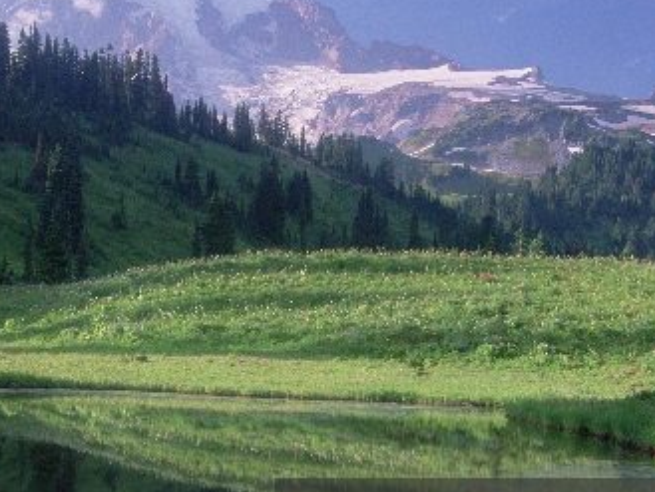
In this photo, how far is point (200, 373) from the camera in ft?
119

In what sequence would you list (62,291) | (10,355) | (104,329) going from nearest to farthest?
(10,355)
(104,329)
(62,291)

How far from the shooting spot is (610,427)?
946 inches

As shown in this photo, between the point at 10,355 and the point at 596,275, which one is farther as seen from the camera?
the point at 596,275

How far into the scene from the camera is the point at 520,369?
129 ft

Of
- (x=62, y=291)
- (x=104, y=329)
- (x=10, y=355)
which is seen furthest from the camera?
(x=62, y=291)

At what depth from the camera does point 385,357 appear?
4255 centimetres

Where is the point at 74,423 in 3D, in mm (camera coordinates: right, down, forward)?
(-6209, 4354, 23112)

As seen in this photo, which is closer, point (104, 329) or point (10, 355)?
point (10, 355)

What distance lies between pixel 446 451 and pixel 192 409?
9547 mm

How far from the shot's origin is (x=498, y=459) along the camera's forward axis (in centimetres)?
1932

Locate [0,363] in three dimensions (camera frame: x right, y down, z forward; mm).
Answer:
(-13202, 4722, 37887)

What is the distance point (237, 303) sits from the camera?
54.5 metres

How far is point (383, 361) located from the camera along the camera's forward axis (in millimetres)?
41759

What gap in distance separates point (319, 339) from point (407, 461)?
27.3 m

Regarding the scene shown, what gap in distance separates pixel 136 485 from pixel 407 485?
4.40 meters

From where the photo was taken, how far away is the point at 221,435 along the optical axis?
21542 mm

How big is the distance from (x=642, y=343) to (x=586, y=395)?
36.1 feet

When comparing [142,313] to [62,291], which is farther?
[62,291]

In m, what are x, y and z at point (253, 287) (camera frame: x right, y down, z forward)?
(-4.39, 2.53, 57.45)

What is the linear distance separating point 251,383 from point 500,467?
51.6 ft

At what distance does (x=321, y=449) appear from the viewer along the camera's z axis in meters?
19.7

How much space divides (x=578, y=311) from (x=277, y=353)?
47.1 feet
